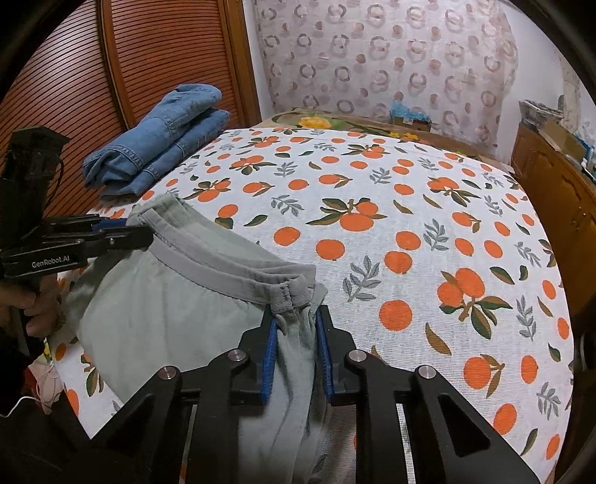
(1) So how far away from us is pixel <317, 197> in this picture?
Solution: I'd estimate 21.7 centimeters.
(2) Is the waistband at <224, 261> nearer than 30 centimeters to the camera or not? (Y/N)
Solution: Y
(3) What is the true 3D distance from pixel <459, 130> to the waistband at <224, 261>?
Solution: About 208.6 centimeters, straight-line.
(4) Along the viewing direction, how far away is pixel <369, 66>?
Solution: It's about 134.9 centimeters away.
(5) Between pixel <369, 66> and pixel <266, 82>, what's the distance?
Solution: I get 101.8 centimeters.
(6) From where the camera is, is pixel <214, 88> the more distant one compared to pixel <459, 130>? (Y/N)
Solution: N
(7) For pixel <230, 77> and pixel <266, 82>, whose distance to the camera is larger?
Solution: Pixel <266, 82> is farther.
(8) Say the depth of pixel <307, 166>.
Solution: 26.3 centimeters or so.
